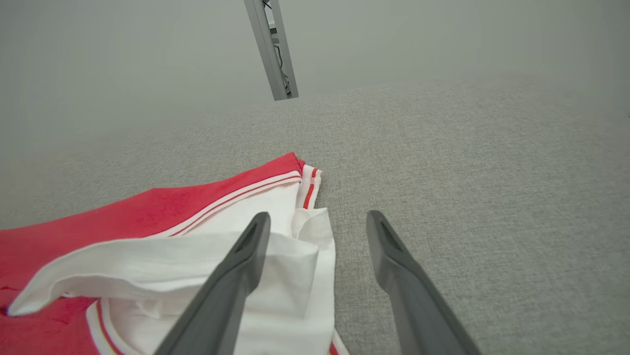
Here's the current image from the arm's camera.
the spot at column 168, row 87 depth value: 60.5 centimetres
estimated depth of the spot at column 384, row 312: 12.6 centimetres
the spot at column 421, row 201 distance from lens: 17.2 centimetres
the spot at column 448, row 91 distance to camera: 29.1 centimetres
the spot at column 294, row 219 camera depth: 16.2 centimetres
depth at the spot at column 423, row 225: 15.8 centimetres
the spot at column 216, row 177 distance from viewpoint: 22.5 centimetres
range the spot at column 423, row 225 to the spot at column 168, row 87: 69.5 centimetres
